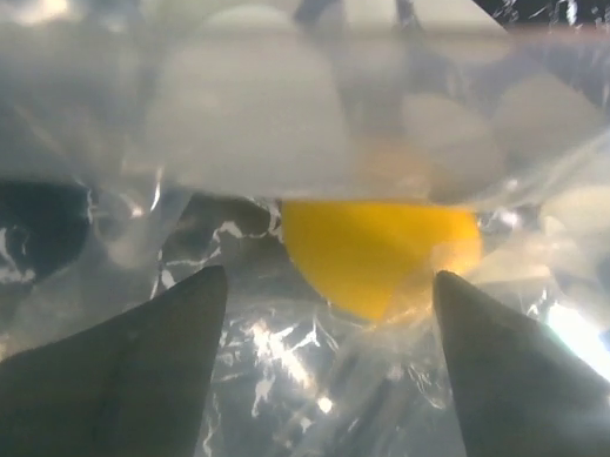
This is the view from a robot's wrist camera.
Input: How far off is pixel column 216, row 297 from whoever took this picture in cm?
Output: The distance from the camera to pixel column 216, row 297 is 14.0 cm.
Input: what depth is pixel column 60, row 239 at
Report lengths in cm.
Output: Looking through the camera, pixel column 60, row 239 is about 15.6 cm away.
Input: How far back from the lens is pixel column 274, row 230 in cm?
Output: Relative to the camera, pixel column 274, row 230 sits at a depth of 20.2 cm.
Input: Distance, pixel column 274, row 146 to pixel column 214, row 317 in cm?
Output: Pixel column 274, row 146 and pixel column 214, row 317 sit about 7.9 cm from each other.
Input: Distance from pixel column 216, row 297 to pixel column 283, row 21 in cm?
Output: The distance separating pixel column 283, row 21 and pixel column 216, row 297 is roughly 10.9 cm.
Input: Depth of pixel column 274, row 146 from the viewer in cm?
Output: Pixel column 274, row 146 lies at roughly 18.8 cm from the camera.
Input: From where this photo was taken, how far away is pixel column 214, row 317 in cm?
Output: Pixel column 214, row 317 is at a depth of 13.9 cm.
